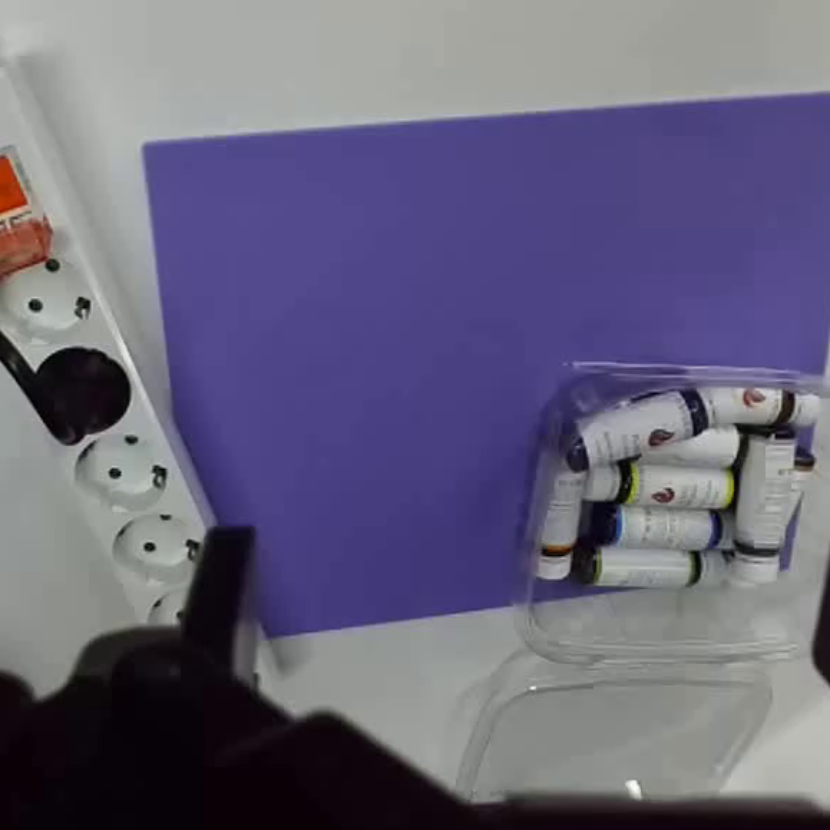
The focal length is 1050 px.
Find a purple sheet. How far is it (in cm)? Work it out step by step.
Location: (407, 261)
Endpoints: (173, 392), (827, 339)
Span in pixels = sqrt((827 - 173)^2 + (392 - 339)^2) = 656 px
True span ≈ 32.5 cm
Distance from the camera = focal length * true span / span in pixels = 1050 * 32.5 / 656 = 52.0 cm
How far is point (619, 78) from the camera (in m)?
0.45
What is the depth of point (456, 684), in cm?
59.2
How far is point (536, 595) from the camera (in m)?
0.57
